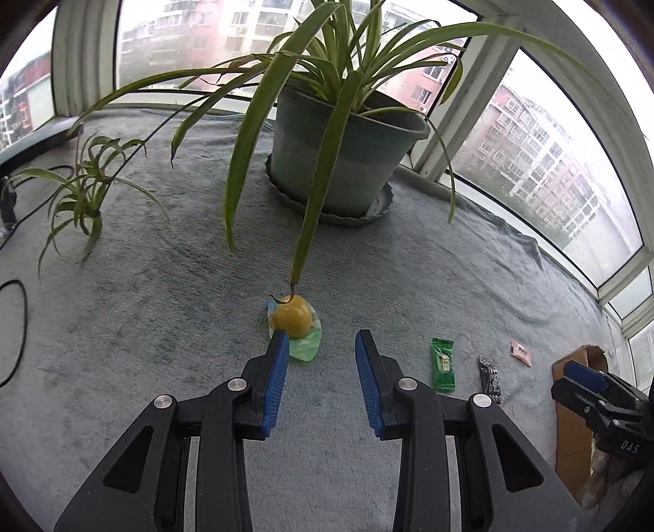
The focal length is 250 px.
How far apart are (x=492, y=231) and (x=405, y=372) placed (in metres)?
0.335

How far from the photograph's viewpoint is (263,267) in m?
0.199

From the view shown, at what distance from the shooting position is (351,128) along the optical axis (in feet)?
0.522

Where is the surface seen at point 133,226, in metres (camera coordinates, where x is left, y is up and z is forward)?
(0.175, 0.043, 0.181)

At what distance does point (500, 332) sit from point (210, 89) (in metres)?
0.579

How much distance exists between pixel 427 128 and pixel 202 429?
259 mm

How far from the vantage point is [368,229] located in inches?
10.27

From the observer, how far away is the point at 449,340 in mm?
210

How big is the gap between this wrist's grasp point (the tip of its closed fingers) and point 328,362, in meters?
0.048

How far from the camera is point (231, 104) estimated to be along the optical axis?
0.328 m

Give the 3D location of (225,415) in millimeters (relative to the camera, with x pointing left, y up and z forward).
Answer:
(29, -43, 63)

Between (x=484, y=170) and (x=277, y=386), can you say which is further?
(x=484, y=170)

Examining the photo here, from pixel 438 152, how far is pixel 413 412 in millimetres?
364

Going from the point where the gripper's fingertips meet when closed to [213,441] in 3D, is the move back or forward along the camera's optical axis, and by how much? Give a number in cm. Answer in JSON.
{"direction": "back", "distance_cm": 7.9}

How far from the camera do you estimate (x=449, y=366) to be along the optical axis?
7.37 inches

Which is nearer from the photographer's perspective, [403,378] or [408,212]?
[403,378]

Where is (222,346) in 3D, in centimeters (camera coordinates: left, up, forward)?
(6.7, -5.0, 15.4)

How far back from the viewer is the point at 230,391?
0.074m

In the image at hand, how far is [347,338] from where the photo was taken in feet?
0.602

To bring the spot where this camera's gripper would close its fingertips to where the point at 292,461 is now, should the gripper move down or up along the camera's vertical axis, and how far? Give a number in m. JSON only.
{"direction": "down", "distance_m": 0.083}

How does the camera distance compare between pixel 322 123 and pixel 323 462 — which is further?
pixel 322 123

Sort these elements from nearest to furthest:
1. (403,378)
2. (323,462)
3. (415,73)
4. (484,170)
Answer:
1. (403,378)
2. (323,462)
3. (415,73)
4. (484,170)

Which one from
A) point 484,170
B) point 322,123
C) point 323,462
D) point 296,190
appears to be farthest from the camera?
point 484,170

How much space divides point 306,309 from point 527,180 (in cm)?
50.2

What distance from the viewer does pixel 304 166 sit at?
0.203 metres

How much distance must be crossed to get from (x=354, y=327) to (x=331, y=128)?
141mm

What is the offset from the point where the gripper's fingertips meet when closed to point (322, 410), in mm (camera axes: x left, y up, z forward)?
(-1, -57, 18)
